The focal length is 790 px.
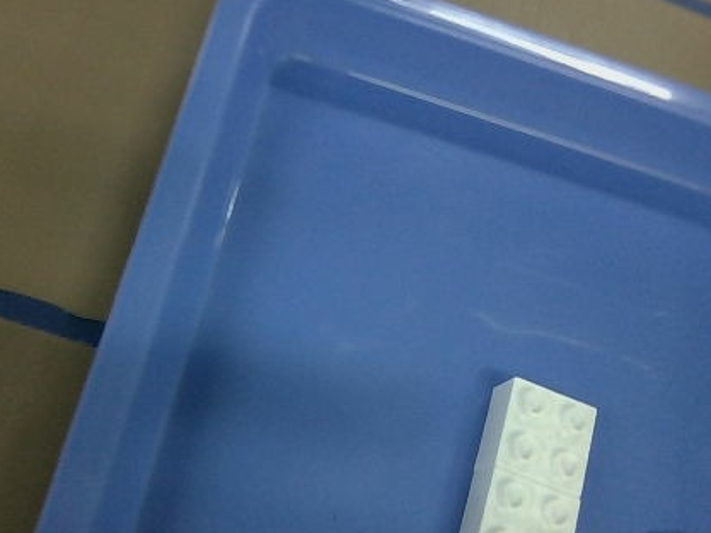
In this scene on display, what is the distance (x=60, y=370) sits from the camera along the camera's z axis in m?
0.269

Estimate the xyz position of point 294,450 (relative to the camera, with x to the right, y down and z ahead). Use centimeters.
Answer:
(-2.2, 6.5, 27.8)

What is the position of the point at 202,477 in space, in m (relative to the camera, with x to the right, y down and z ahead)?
(-0.052, 0.072, 0.267)

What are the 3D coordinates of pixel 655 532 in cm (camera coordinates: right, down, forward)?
(11.5, 10.2, 30.4)

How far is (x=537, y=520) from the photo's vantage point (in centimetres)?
27.1

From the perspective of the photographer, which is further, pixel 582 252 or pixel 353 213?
pixel 582 252

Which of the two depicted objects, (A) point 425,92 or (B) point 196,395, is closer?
(B) point 196,395

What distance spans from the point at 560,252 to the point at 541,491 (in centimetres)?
10.5

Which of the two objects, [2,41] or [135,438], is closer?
[135,438]

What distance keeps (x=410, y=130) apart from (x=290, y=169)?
5.7 centimetres

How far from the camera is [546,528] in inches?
10.65

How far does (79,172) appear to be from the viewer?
0.966 ft

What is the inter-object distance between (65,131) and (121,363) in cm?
10.6

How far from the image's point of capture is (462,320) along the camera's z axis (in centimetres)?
31.2

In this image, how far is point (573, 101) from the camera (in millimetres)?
328

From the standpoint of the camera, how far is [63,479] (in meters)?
0.226

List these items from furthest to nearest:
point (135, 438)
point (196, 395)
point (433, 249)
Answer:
point (433, 249), point (196, 395), point (135, 438)

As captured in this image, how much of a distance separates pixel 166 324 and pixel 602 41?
25.8cm

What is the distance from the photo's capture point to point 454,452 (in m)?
0.294

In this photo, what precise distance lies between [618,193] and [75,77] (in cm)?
23.4

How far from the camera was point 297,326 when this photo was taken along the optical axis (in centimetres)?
29.5

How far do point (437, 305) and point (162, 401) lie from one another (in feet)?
0.374

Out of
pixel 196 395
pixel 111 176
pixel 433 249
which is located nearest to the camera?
pixel 196 395
